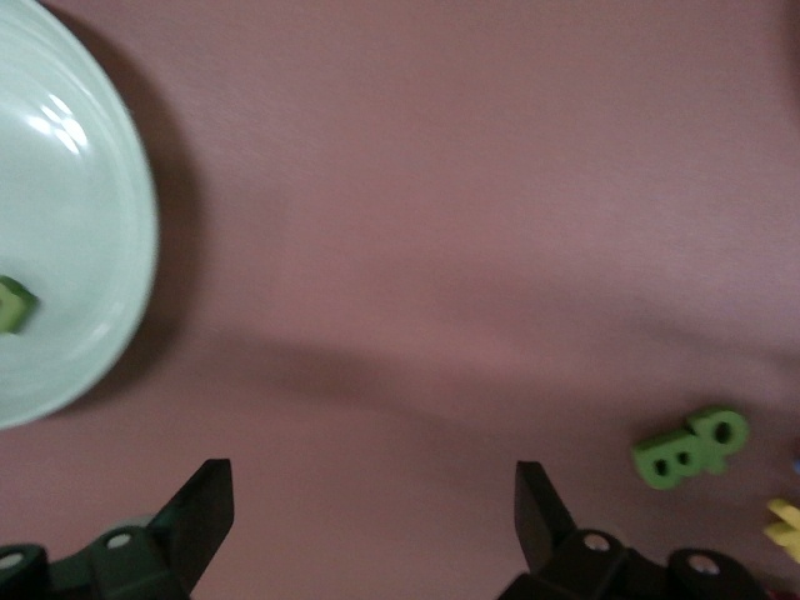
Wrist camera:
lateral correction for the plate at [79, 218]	left
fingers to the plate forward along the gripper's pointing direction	0.07 metres
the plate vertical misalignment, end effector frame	0.10 metres up
